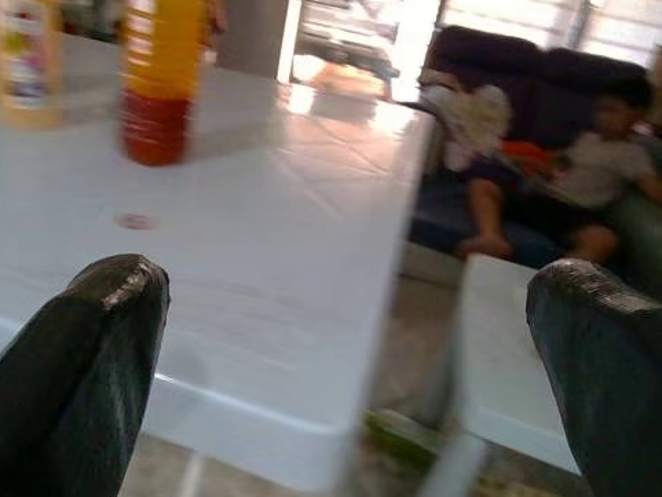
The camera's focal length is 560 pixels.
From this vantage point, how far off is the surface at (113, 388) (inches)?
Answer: ~3 inches.
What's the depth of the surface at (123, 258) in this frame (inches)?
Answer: ~4 inches.
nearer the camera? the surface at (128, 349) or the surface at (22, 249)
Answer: The surface at (128, 349).
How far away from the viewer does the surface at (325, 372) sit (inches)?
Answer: ~11 inches.
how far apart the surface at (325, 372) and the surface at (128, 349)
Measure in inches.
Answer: ~8 inches.
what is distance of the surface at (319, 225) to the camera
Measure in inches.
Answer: ~17 inches.
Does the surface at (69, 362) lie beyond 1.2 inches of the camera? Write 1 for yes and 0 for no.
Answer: 1
